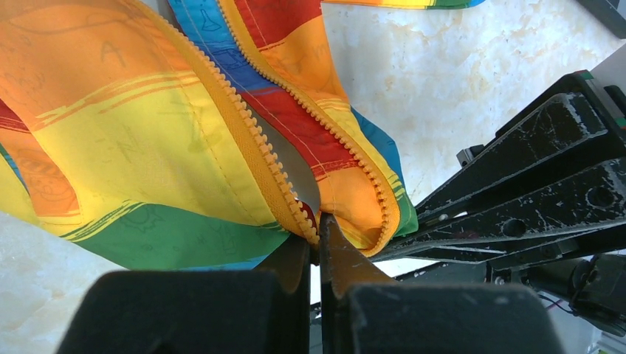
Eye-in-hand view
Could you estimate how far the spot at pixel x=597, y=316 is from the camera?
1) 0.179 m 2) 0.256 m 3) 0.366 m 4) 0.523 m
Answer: 3
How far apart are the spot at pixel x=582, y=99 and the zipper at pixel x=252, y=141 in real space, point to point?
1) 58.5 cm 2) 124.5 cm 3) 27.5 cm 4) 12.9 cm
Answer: 4
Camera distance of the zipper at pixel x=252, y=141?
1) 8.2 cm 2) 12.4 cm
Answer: 2
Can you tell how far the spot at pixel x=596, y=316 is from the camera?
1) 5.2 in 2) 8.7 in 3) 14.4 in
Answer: 3
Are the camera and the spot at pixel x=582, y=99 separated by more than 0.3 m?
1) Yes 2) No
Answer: 2
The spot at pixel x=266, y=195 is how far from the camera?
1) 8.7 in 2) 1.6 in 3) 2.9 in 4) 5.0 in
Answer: 4
